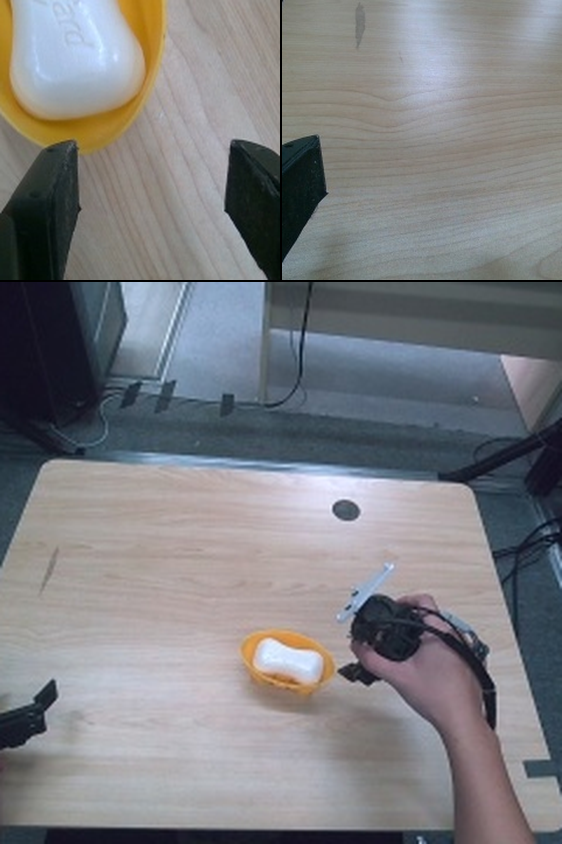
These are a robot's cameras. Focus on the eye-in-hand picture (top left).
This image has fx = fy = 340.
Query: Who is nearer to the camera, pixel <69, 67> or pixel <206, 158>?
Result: Between pixel <69, 67> and pixel <206, 158>, the lens is nearest to pixel <69, 67>.
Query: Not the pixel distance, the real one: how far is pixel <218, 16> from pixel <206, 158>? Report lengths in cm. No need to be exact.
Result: Taking depth into account, pixel <218, 16> and pixel <206, 158> are 7 cm apart.
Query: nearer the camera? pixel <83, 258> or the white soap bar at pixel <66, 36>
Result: Between pixel <83, 258> and the white soap bar at pixel <66, 36>, the one that comes first in depth is the white soap bar at pixel <66, 36>.
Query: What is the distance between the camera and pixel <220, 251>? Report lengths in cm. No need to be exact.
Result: The camera is separated from pixel <220, 251> by 17 cm.
